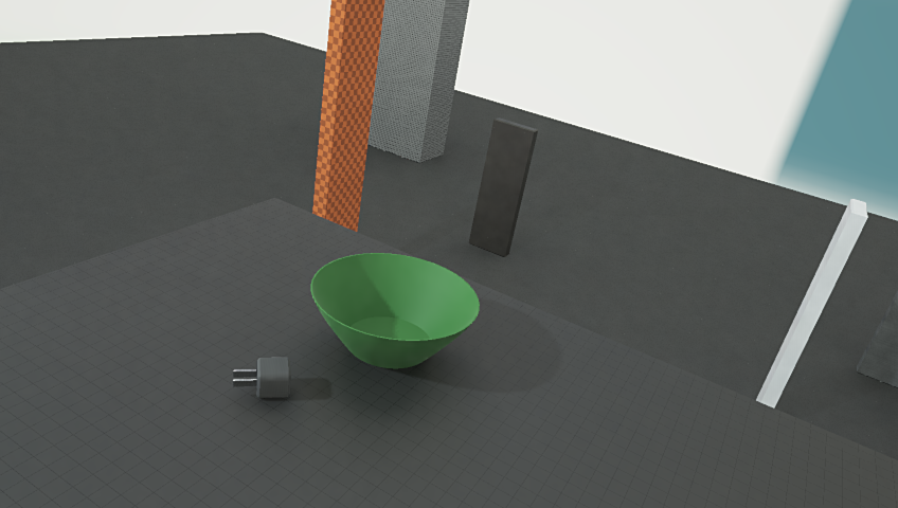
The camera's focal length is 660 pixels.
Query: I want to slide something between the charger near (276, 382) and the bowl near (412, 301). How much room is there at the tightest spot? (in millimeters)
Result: 47 mm
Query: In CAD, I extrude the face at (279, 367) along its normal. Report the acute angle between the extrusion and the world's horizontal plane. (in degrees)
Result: 88°
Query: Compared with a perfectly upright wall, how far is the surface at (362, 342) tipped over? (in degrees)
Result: 31°
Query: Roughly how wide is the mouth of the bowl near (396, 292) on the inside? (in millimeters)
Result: 159 mm
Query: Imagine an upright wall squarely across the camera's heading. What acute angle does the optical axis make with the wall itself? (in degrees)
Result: 64°
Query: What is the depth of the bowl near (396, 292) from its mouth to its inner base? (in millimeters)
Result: 56 mm
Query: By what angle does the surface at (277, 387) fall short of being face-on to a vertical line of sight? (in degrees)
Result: 90°
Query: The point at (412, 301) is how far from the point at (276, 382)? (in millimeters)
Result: 193 mm
